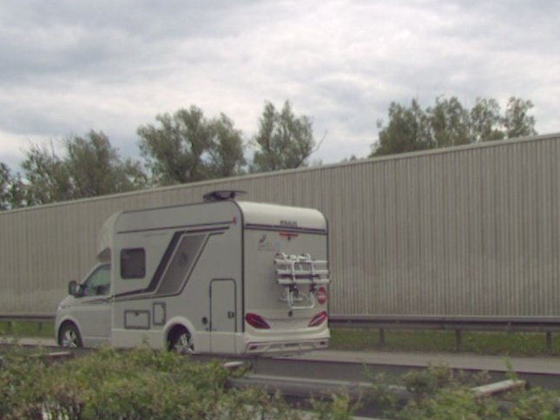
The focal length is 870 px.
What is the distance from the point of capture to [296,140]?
62.1 m

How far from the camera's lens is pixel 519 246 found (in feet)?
61.5

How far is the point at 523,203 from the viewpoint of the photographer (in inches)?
736

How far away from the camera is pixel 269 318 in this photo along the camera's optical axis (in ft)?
42.0

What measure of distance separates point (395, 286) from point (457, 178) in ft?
26.5

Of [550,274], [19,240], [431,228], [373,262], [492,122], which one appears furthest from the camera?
[492,122]

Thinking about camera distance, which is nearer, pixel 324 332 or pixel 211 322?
pixel 324 332

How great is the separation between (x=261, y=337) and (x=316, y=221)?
1.94m

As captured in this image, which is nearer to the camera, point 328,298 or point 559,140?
point 328,298

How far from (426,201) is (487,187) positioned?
20.6 feet

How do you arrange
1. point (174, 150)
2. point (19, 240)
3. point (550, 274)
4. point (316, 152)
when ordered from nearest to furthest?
point (550, 274) → point (19, 240) → point (316, 152) → point (174, 150)

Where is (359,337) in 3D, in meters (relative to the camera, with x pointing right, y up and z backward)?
(1.11, -1.71, -11.80)

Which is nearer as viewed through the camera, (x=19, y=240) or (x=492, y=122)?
(x=19, y=240)

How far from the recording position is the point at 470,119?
55947 millimetres

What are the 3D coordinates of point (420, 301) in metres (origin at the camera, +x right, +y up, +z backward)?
(2.05, -1.30, -12.44)

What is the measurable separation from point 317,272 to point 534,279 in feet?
26.0

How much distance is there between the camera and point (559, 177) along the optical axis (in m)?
18.2

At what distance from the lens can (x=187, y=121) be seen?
7305 cm

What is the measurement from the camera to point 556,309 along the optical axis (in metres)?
18.1

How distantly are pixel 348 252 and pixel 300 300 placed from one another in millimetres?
1095

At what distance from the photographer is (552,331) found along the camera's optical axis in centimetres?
1618

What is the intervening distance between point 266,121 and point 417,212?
53126 mm

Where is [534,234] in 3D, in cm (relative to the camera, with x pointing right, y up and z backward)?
(547, -53, -1847)
